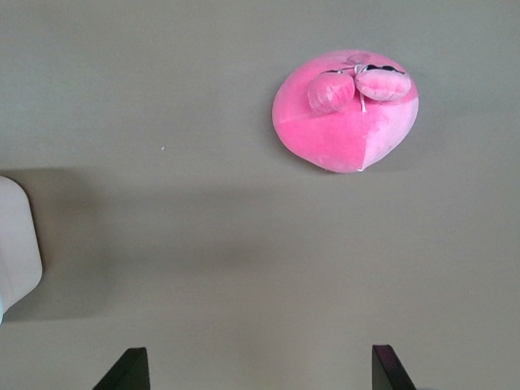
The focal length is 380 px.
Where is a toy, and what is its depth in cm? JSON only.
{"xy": [346, 108], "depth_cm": 42.1}
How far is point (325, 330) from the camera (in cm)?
65.2
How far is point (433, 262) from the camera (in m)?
0.621
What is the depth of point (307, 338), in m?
0.655
